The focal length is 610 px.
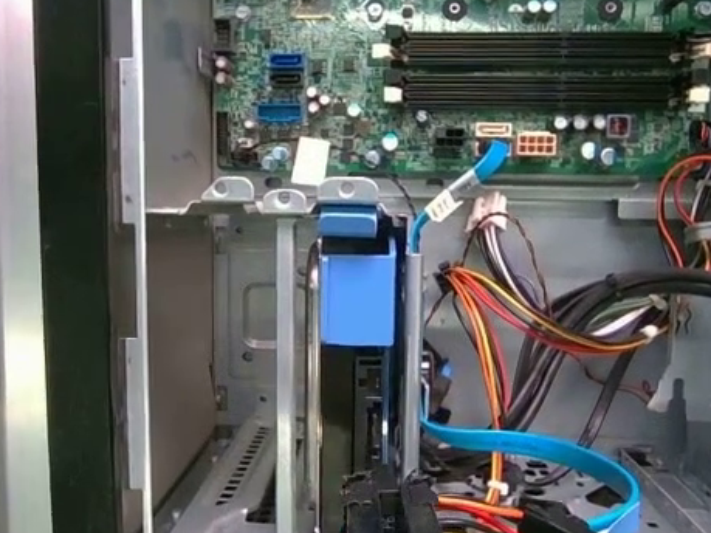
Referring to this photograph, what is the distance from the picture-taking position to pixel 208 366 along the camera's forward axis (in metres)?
0.32

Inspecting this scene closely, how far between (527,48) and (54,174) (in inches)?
9.01

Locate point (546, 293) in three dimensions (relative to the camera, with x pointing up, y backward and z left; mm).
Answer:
(-14, -309, -95)

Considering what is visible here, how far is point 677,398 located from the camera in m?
0.27

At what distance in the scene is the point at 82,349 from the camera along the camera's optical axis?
6.48 inches

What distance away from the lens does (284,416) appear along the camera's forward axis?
7.23 inches

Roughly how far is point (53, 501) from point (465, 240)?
0.22 metres

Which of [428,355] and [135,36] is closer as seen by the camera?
[135,36]

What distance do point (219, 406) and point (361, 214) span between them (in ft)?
0.68

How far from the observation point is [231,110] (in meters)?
0.31

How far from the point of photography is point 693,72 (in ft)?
0.93

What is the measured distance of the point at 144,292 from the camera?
16.9 cm

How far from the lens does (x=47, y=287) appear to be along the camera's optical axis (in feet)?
0.54

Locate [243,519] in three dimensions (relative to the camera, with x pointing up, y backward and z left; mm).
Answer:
(-93, -222, 41)

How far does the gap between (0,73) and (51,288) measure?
235 millimetres

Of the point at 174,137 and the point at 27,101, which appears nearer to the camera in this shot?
the point at 174,137

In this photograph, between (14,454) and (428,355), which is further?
(14,454)

